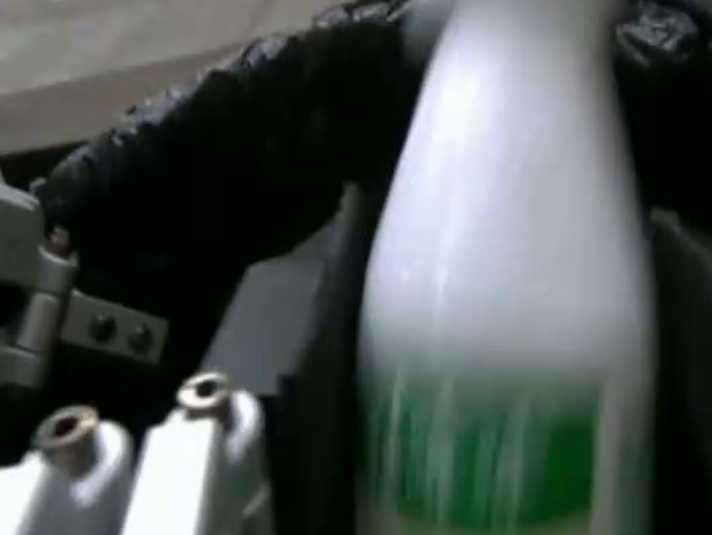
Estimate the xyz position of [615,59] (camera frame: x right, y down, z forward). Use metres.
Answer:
(0.047, -0.028, 0.114)

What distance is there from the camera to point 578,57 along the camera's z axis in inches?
4.29

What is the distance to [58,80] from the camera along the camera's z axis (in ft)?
2.004

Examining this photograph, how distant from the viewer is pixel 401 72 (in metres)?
0.149

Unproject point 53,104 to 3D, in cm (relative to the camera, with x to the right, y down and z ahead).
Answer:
(-26.1, -10.7, 62.1)

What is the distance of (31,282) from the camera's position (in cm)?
15.8

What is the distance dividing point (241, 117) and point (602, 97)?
85 millimetres

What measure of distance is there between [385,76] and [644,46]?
59mm

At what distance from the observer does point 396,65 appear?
149mm

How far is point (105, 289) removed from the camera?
0.565ft

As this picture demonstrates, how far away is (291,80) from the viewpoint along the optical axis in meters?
0.155

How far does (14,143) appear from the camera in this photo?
2.086 feet

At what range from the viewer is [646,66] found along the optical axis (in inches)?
4.39

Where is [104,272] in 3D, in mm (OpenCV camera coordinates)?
(-60, 1, 170)
